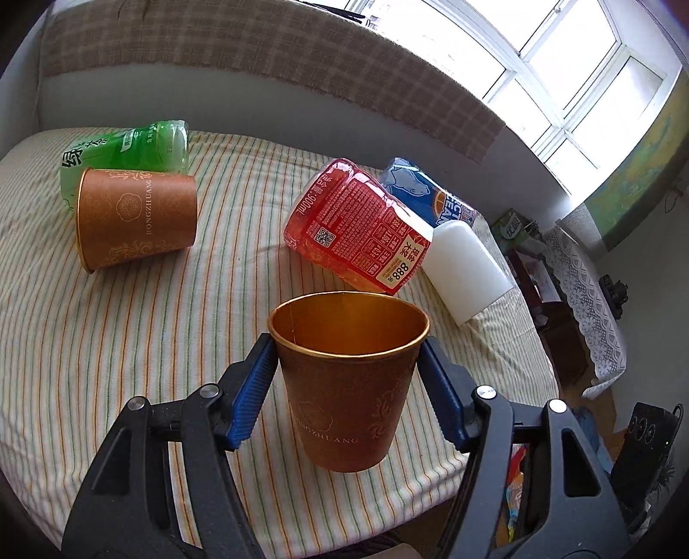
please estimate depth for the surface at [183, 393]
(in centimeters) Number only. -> 12.3
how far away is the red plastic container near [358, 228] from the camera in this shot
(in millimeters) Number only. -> 173
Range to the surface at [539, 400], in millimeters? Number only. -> 259
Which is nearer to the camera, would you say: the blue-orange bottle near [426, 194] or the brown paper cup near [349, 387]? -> brown paper cup
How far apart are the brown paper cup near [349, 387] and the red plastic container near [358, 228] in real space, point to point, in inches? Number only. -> 4.4
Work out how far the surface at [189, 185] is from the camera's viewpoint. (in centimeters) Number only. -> 14.5
